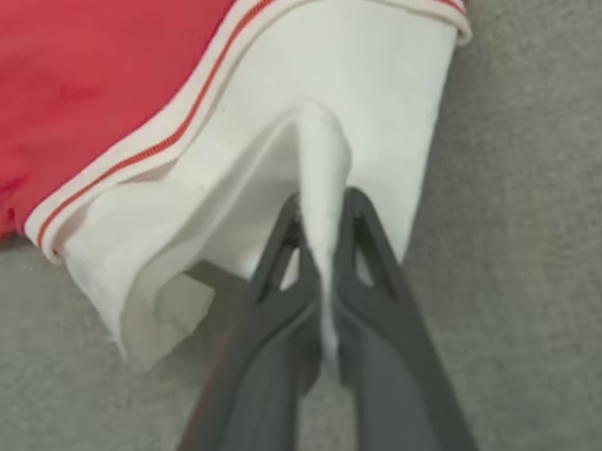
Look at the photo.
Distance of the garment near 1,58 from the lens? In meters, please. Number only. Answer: 0.244
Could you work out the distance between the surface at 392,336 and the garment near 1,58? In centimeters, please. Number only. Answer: 22.7
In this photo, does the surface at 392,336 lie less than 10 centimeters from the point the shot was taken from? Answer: Yes
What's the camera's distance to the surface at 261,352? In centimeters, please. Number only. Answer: 7.4
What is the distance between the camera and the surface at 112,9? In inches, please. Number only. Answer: 8.8
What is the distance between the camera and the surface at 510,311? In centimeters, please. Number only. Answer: 13.9
